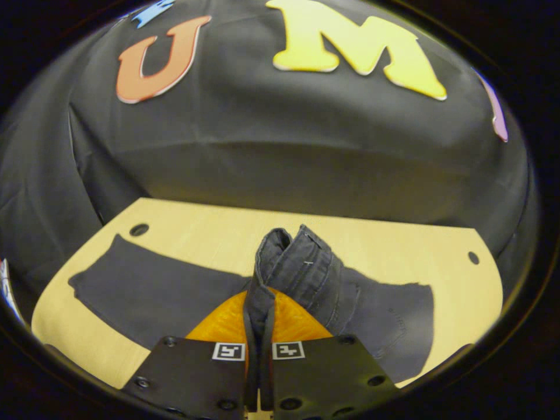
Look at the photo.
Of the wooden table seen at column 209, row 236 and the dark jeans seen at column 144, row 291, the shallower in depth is the dark jeans.
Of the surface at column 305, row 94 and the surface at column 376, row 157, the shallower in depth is the surface at column 305, row 94.
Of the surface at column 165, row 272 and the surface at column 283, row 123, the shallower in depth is the surface at column 165, row 272.
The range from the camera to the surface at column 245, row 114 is 0.313 m.
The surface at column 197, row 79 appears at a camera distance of 0.264 m.
